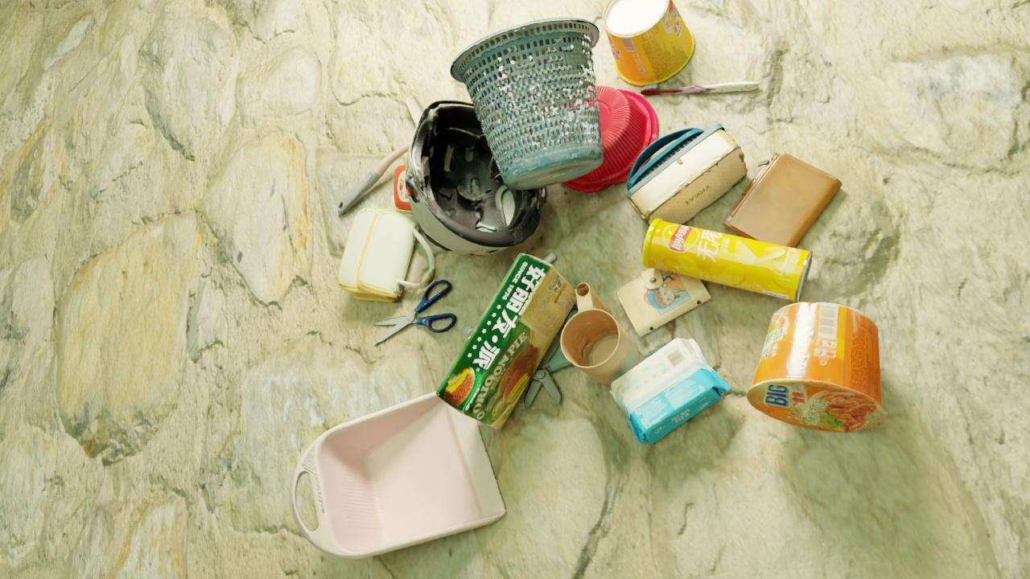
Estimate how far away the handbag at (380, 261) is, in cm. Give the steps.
Opposite edges: (341, 260), (434, 260)
True size parallel to the image plane ≈ 16.3 cm
Size in pixels = 434 − 341 = 93 px
Focal length ≈ 740 px
Depth = focal length × true size ÷ size in pixels = 740 × 16.3 ÷ 93 = 129.7 cm
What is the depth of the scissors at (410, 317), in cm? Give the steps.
Opposite edges: (378, 340), (454, 325)
True size parallel to the image plane ≈ 13.2 cm
Size in pixels = √((454 − 378)² + (340 − 325)²) = 77 px
Depth = focal length × true size ÷ size in pixels = 740 × 13.2 ÷ 77 = 126.9 cm
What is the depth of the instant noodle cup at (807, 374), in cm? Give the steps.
Opposite edges: (746, 394), (881, 394)
True size parallel to the image plane ≈ 16.0 cm
Size in pixels = 881 − 746 = 135 px
Depth = focal length × true size ÷ size in pixels = 740 × 16.0 ÷ 135 = 87.7 cm
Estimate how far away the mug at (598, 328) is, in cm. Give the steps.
Opposite edges: (576, 287), (635, 365)
True size parallel to the image plane ≈ 13.6 cm
Size in pixels = √((635 − 576)² + (365 − 287)²) = 98 px
Depth = focal length × true size ÷ size in pixels = 740 × 13.6 ÷ 98 = 102.7 cm
